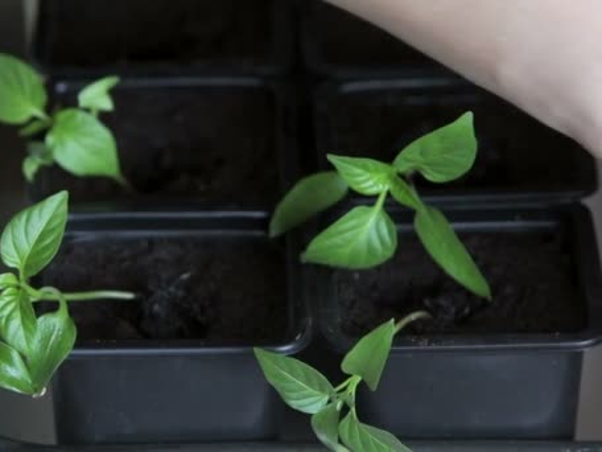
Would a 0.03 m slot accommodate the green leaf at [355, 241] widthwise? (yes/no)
Yes.

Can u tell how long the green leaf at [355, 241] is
0.027 m.

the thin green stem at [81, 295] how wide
0.002 m.

